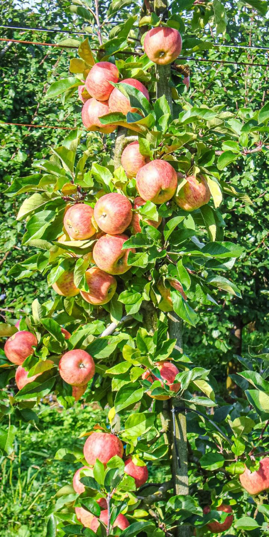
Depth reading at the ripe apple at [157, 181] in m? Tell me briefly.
The z-distance from the camera to the ripe apple at [157, 181] is 1.3 meters.
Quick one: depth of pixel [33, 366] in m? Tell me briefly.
Pixel [33, 366] sits 1.4 meters from the camera.
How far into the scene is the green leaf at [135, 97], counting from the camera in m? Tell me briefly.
In this image, the depth of the green leaf at [135, 97] is roughly 1.3 meters.
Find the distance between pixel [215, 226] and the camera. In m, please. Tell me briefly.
The distance between the lens and pixel [215, 226] is 1.5 meters.
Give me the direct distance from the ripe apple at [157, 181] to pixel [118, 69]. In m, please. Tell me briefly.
The distance separating the ripe apple at [157, 181] and pixel [118, 69] is roughly 0.3 meters.
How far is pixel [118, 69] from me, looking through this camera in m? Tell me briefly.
Looking through the camera, pixel [118, 69] is about 1.5 meters away.
